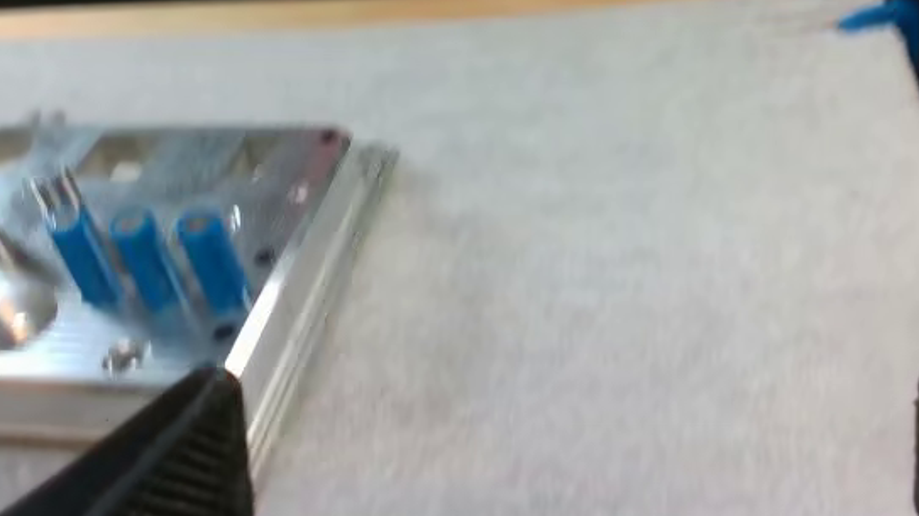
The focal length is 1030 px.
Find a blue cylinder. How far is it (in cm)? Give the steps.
Location: (200, 229)
Edges: (192, 212), (235, 308)
Size in the image = √((235 − 192)² + (308 − 212)²) = 105 px
Physical size ≈ 4.5 cm
Depth = focal length × physical size / size in the image = 1030 × 4.5 / 105 = 44.1 cm
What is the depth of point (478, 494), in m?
0.421
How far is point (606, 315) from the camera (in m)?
0.493
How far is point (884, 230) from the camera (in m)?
0.520
